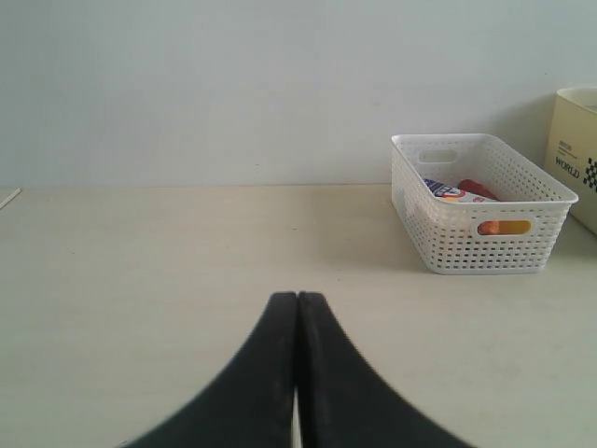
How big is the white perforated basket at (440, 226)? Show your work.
Actual size: about 20.5 cm
Edge pixels: (394, 204), (572, 204)
Size in the image = 572 - 394 = 178 px
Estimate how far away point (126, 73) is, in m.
0.597
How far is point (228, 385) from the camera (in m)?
0.074
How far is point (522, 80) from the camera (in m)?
0.622
